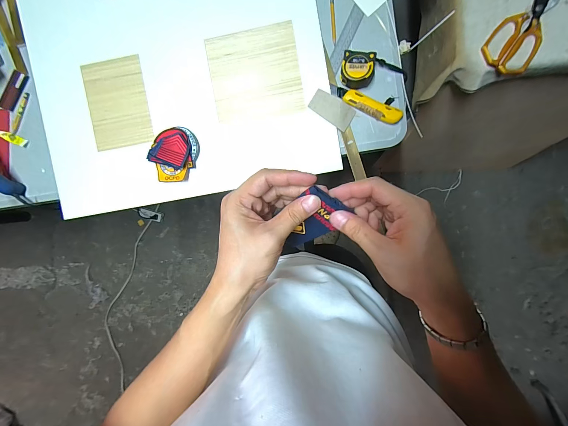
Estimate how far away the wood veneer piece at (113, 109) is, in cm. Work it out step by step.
Opposite edges: (108, 60), (126, 147)
Actual span across the view ≈ 20.4 cm
Span in the image = sqrt((126 - 108)^2 + (147 - 60)^2) = 89 px
Focal length ≈ 270 px
Distance = focal length * actual span / span in the image = 270 * 20.4 / 89 = 61.9 cm
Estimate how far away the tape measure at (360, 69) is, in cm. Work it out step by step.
Opposite edges: (358, 51), (358, 89)
Actual span across the view ≈ 8.0 cm
Span in the image = 89 - 51 = 38 px
Distance = focal length * actual span / span in the image = 270 * 8.0 / 38 = 56.8 cm
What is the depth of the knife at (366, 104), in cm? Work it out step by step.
Opposite edges: (338, 94), (402, 118)
Actual span across the view ≈ 14.7 cm
Span in the image = sqrt((402 - 338)^2 + (118 - 94)^2) = 68 px
Distance = focal length * actual span / span in the image = 270 * 14.7 / 68 = 58.4 cm
